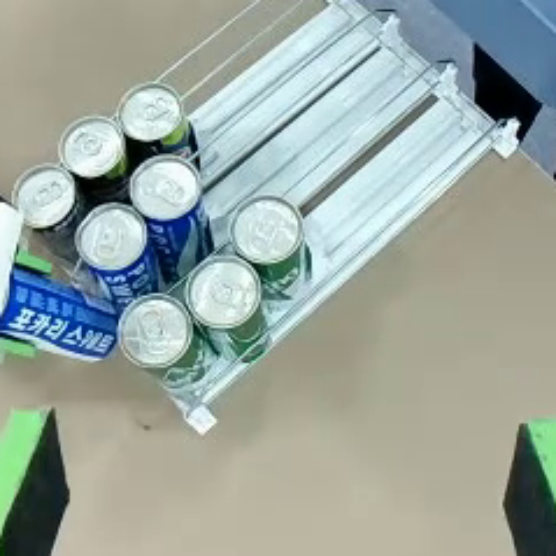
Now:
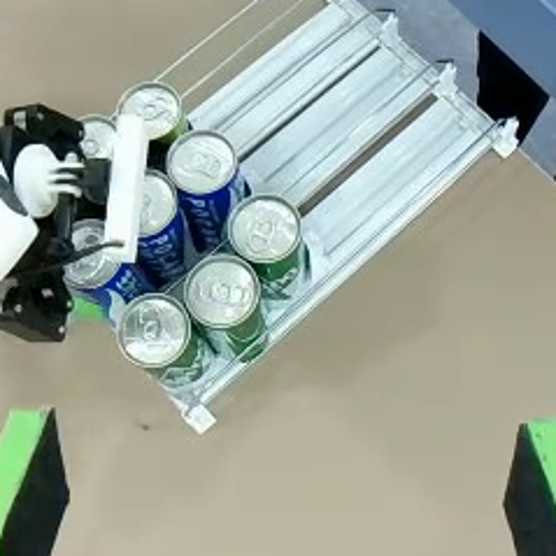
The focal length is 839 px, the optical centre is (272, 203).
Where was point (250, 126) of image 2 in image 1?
[251, 127]
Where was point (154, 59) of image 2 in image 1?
[156, 60]
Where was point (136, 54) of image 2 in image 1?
[136, 54]
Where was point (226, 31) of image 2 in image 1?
[227, 31]
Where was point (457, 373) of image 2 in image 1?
[457, 373]
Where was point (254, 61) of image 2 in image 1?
[255, 62]
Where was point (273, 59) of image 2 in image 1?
[274, 59]
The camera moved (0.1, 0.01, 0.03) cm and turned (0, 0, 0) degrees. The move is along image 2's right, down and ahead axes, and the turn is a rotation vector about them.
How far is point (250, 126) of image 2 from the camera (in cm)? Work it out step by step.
Match in image 1: (251, 127)
Lens distortion: small
With the camera's turn undone = (251, 127) rotated by (0, 0, 0) degrees = (251, 127)
Disparity in x = 251 - 250 = 1 px, too small to triangulate
Depth ≈ 76.1 cm
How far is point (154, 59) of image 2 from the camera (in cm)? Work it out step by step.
Match in image 1: (156, 60)
Lens distortion: small
With the camera's turn undone = (156, 60) rotated by (0, 0, 0) degrees = (156, 60)
Disparity in x = 156 - 154 = 2 px, too small to triangulate
Depth ≈ 80.3 cm
